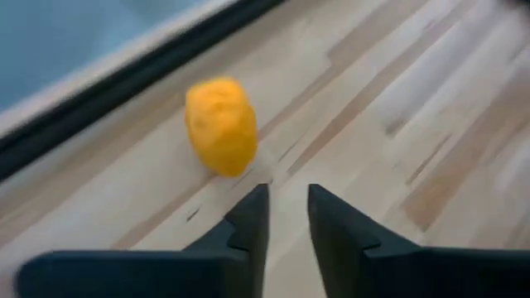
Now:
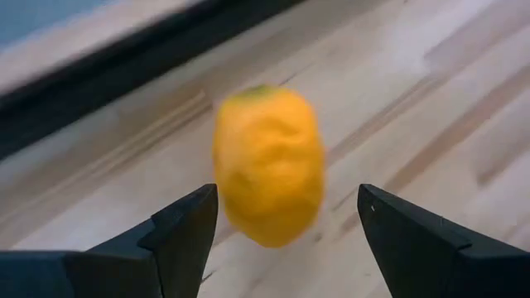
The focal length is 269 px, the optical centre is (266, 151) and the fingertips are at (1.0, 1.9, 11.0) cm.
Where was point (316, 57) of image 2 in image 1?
[251, 64]
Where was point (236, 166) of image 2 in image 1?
[197, 117]
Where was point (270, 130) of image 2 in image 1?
[214, 95]
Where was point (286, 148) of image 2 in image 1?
[225, 103]
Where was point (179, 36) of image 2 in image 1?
[159, 60]
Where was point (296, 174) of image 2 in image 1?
[233, 116]
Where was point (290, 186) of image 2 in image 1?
[230, 124]
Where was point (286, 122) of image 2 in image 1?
[223, 91]
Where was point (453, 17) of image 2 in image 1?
[342, 29]
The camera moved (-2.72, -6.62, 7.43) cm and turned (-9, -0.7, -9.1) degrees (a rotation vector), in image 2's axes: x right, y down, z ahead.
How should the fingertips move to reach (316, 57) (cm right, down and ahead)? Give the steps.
Same point in image 1: (251, 64)
Lens distortion: small
With the camera's turn undone = (251, 64) rotated by (9, 0.7, 9.1) degrees = (272, 13)
Disparity in x = 272 - 316 = -44 px
Pixels from centre = 272 - 266 = 6 px
Depth = (focal length * move right - pixels from centre * move ahead) / disparity = (269 * (-2.72) - 6 * 7.43) / (-44) = (-731.68 - 44.58) / (-44) = -776.26 / (-44) = 17.6 cm
Right of the camera = (x - centre x) * depth / focal length = (316 - 266) * 17.6 / 269 = 3.3 cm
Down from the camera = (y - centre y) * depth / focal length = (57 - 151) * 17.6 / 269 = -6.2 cm
From the fingertips = (right, down, depth) - fingertips = (3.3, -6.2, 17.6) - (1.0, 1.9, 11.0) = (2.3, -8.1, 6.6) cm
Between the fingers? no
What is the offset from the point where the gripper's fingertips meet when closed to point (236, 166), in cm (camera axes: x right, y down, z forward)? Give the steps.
Same point in image 1: (197, 117)
Lens distortion: small
With the camera's turn undone = (197, 117) rotated by (9, 0.7, 9.1) degrees = (208, 62)
Disparity in y = 62 - 166 = -104 px
Pixels from centre = 62 - 151 = -89 px
Depth = (focal length * move down - pixels from centre * move ahead) / disparity = (269 * (-6.62) - (-89) * 7.43) / (-104) = (-1780.78 - (-661.27)) / (-104) = -1119.51 / (-104) = 10.8 cm
Right of the camera = (x - centre x) * depth / focal length = (236 - 266) * 10.8 / 269 = -1.2 cm
Down from the camera = (y - centre y) * depth / focal length = (166 - 151) * 10.8 / 269 = 0.6 cm
From the fingertips = (right, down, depth) - fingertips = (-1.2, 0.6, 10.8) - (1.0, 1.9, 11.0) = (-2.2, -1.3, -0.2) cm
Between the fingers? maybe
